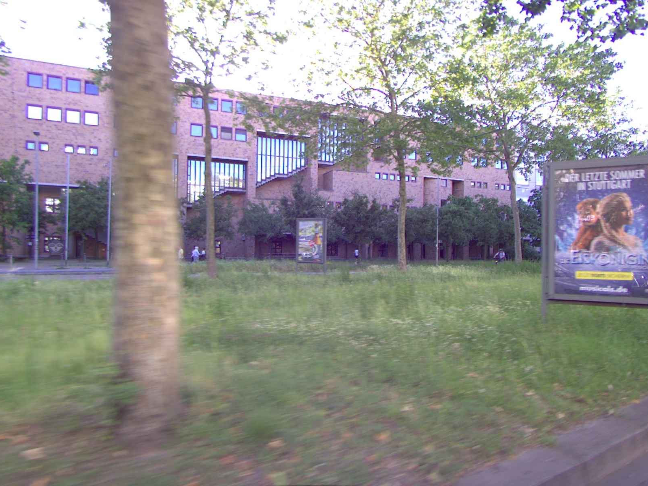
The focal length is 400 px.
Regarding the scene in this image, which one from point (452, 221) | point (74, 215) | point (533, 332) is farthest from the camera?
point (452, 221)

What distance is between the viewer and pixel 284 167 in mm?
56126

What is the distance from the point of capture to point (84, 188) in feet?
110

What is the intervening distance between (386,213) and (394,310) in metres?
30.3

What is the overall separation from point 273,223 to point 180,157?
1436 cm

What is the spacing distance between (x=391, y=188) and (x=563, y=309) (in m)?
52.7

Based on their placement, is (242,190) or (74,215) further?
(242,190)

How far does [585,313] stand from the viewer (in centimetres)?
638

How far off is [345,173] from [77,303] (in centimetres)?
4874

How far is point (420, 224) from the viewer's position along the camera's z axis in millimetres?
36739

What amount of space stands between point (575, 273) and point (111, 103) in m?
6.02

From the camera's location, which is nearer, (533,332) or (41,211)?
(533,332)

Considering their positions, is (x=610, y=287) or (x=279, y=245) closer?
(x=610, y=287)

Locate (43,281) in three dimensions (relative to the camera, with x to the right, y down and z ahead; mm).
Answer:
(-7592, 992, 10565)

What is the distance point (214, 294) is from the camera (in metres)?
5.92

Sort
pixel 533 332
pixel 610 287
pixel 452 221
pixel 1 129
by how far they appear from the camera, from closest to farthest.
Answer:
pixel 533 332
pixel 610 287
pixel 452 221
pixel 1 129

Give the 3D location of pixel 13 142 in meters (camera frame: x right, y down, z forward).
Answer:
(-32.89, -10.23, 41.46)

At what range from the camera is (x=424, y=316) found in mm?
6600

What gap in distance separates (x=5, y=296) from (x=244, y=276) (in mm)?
6981

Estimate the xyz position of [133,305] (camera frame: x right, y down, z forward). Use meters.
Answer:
(-4.03, 1.28, 8.29)

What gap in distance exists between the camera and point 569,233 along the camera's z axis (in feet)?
19.0

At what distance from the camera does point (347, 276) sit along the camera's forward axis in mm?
16248

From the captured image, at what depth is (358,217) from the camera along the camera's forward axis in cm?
3385
